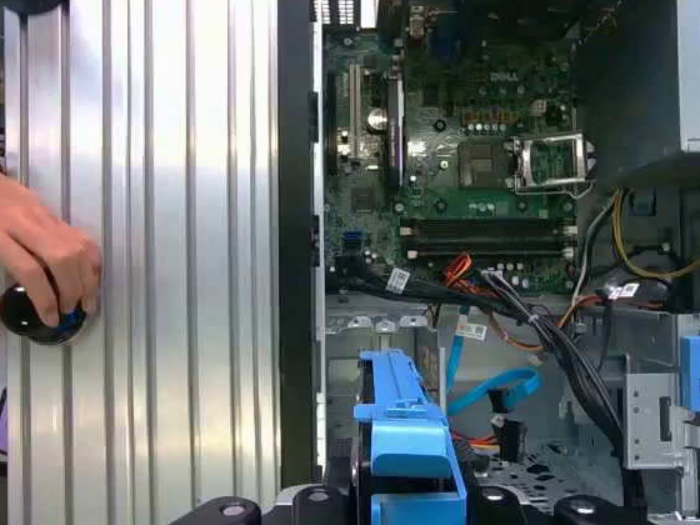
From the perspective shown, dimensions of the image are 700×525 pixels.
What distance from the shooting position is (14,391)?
476mm

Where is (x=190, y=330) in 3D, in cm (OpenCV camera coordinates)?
(-15.2, 6.5, 47.7)

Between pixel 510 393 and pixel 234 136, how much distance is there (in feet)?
1.142

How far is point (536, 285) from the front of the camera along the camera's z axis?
455 millimetres

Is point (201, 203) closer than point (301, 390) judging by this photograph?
No

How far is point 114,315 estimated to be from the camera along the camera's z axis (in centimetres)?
47.6

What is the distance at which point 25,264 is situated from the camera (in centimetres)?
40.4

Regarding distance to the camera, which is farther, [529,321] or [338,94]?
[338,94]

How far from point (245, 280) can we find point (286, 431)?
209 mm

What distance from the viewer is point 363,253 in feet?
1.490

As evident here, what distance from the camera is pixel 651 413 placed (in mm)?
306

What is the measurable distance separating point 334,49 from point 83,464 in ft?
1.507

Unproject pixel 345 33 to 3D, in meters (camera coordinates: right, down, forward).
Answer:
(-0.004, -0.215, 0.467)

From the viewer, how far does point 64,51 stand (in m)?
0.491

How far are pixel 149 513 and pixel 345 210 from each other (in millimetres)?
342

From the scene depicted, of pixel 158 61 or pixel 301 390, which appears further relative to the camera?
pixel 158 61

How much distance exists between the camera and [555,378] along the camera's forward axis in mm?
467

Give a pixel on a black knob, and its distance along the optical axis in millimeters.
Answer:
(21, 313), 427 millimeters
